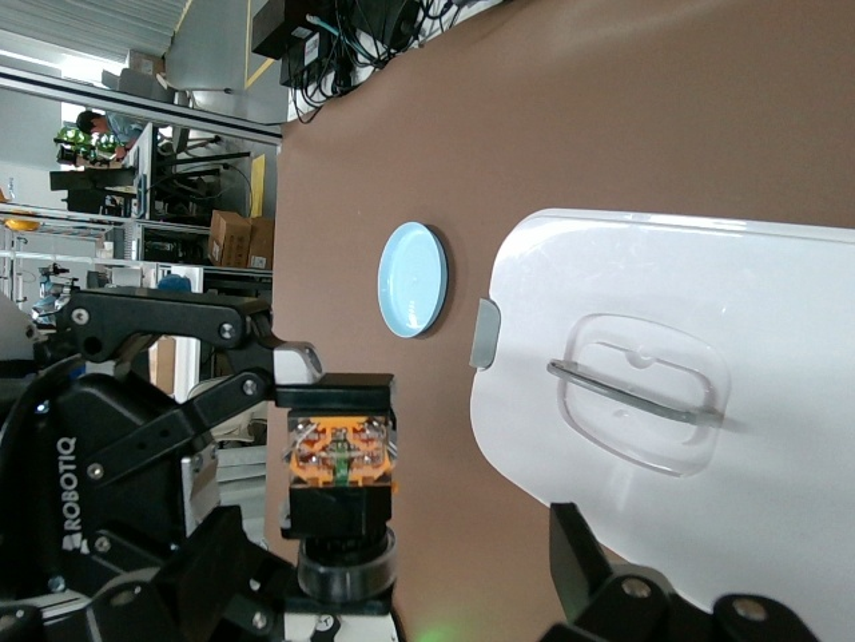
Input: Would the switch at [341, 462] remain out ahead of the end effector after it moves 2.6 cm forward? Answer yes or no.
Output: No
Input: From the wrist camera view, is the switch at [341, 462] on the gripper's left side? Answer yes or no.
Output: Yes
